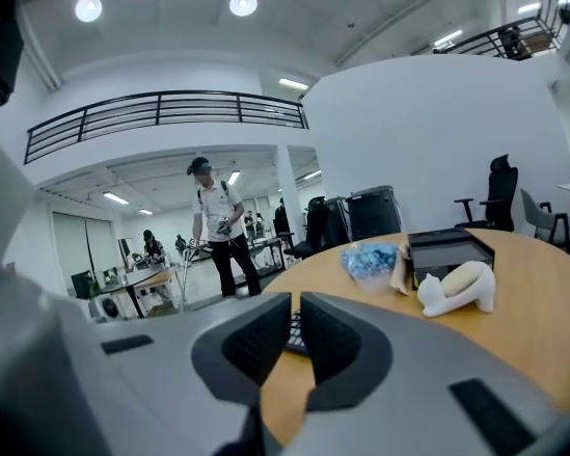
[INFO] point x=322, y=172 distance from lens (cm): 312
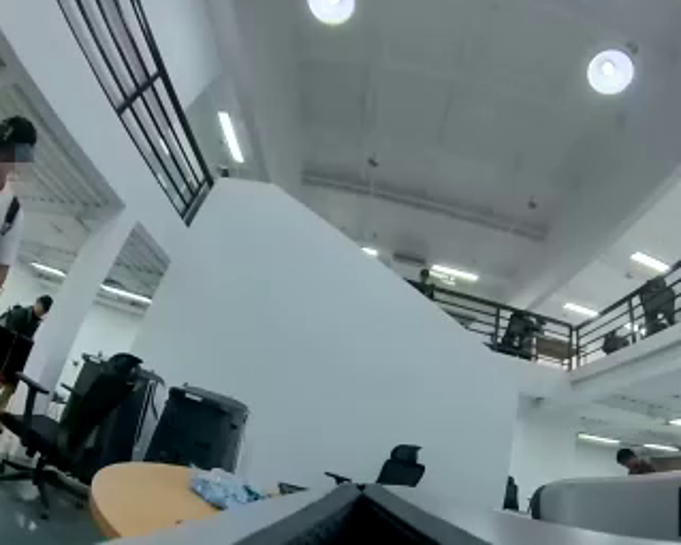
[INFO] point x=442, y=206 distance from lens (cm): 606
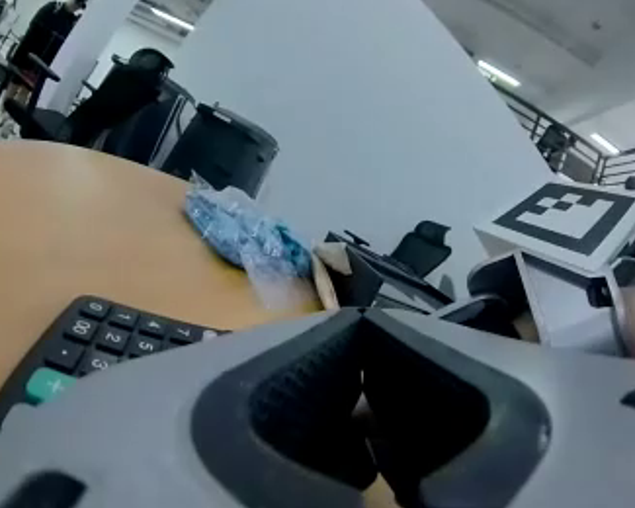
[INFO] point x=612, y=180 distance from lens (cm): 358
